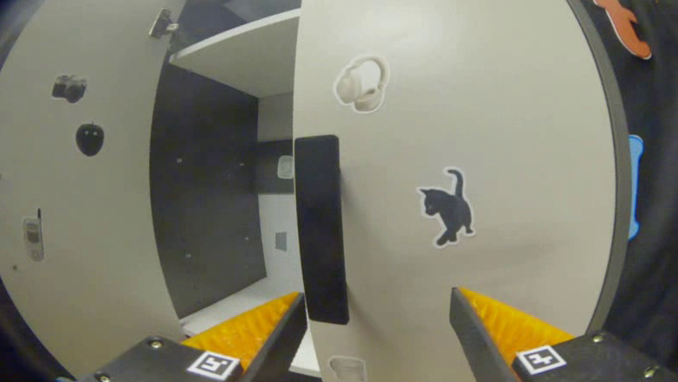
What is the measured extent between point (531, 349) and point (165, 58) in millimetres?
492

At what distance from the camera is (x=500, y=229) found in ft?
0.508

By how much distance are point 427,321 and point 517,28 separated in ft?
0.852

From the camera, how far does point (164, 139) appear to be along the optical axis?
0.332 metres

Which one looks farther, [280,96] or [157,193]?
[280,96]

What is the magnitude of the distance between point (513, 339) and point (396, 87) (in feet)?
0.583

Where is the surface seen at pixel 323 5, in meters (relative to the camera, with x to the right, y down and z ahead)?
(-0.019, -0.177, 0.185)

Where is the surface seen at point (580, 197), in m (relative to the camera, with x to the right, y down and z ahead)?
(0.163, 0.008, 0.135)

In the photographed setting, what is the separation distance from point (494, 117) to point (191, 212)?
42.3 cm

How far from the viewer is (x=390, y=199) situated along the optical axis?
17.6 centimetres

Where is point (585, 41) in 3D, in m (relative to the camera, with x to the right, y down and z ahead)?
(0.192, -0.135, 0.118)

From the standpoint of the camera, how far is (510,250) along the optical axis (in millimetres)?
153

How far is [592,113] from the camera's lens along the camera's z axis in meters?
0.126

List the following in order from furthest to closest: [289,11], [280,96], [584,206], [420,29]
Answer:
1. [280,96]
2. [289,11]
3. [420,29]
4. [584,206]

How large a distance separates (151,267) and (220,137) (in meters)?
0.271

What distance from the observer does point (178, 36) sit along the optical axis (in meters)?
0.295

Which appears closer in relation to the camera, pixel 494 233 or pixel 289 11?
pixel 494 233

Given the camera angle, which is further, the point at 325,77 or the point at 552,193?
the point at 325,77

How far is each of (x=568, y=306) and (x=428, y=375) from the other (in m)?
0.131

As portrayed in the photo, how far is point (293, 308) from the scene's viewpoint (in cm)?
13.0

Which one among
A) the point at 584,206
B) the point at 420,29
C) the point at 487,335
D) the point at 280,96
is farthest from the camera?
the point at 280,96

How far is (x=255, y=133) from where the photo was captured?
53.4cm

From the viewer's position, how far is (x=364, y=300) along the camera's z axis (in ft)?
0.613
